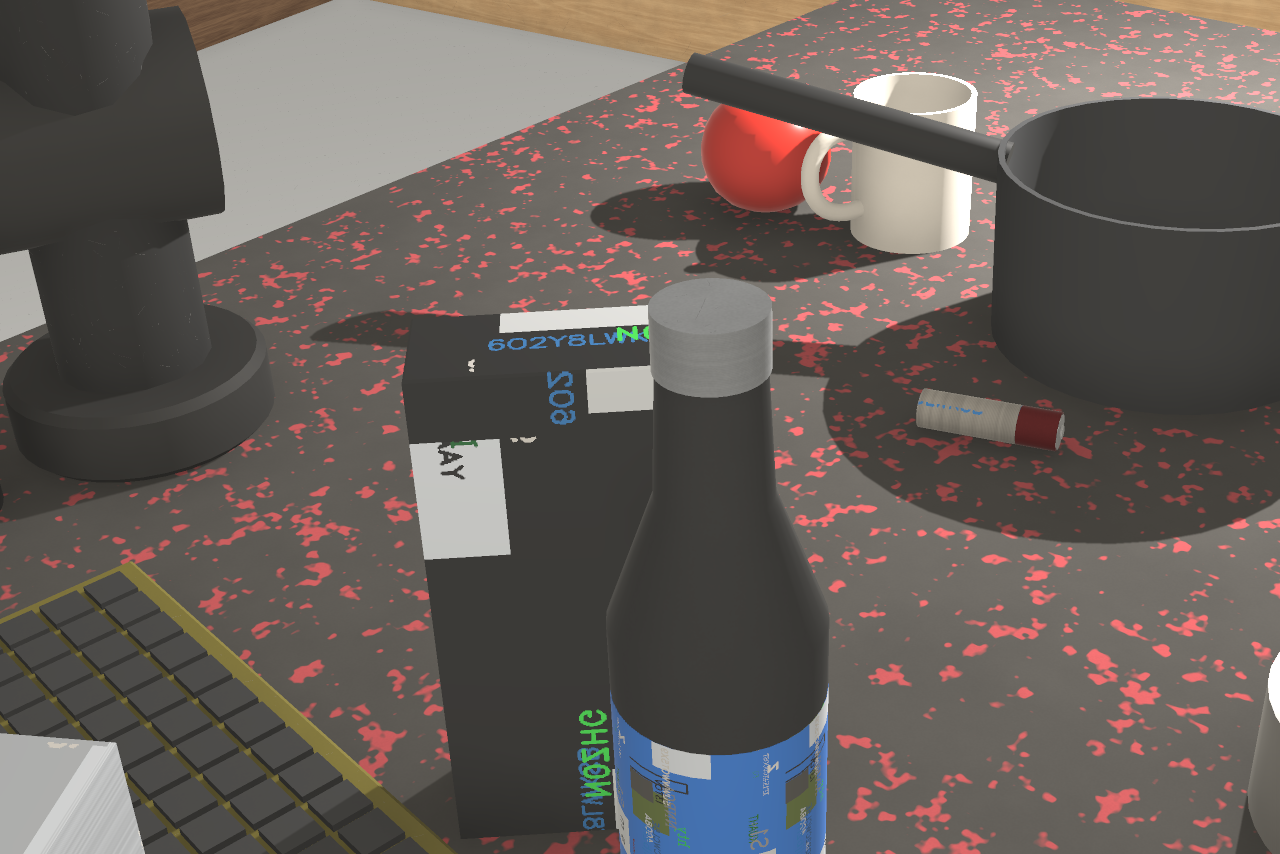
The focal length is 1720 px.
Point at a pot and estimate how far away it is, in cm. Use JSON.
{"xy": [1088, 270], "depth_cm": 78.6}
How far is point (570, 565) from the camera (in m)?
0.529
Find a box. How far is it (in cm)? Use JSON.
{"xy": [529, 548], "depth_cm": 52.5}
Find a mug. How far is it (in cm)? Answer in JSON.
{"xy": [898, 185], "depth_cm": 94.8}
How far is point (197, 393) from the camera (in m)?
0.790
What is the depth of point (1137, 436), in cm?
79.0
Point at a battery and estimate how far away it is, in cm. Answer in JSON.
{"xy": [990, 419], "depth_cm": 78.1}
